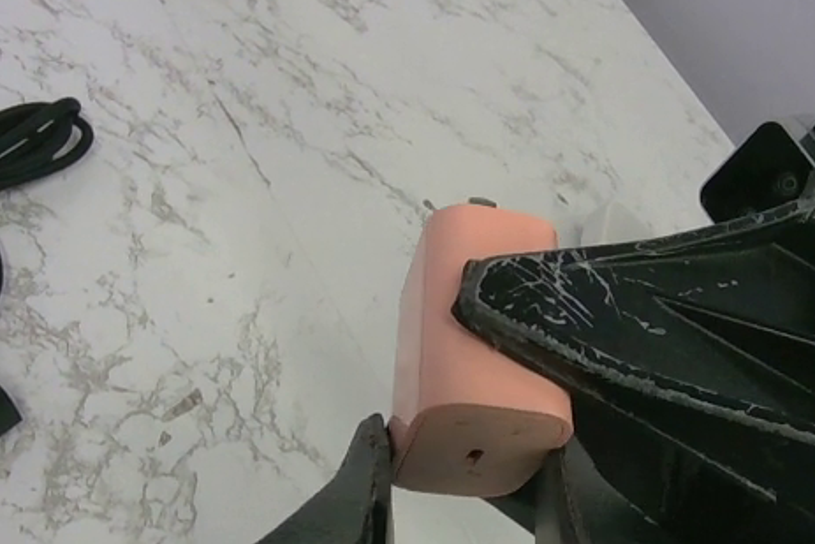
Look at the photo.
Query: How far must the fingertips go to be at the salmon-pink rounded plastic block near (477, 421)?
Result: 3.3 cm
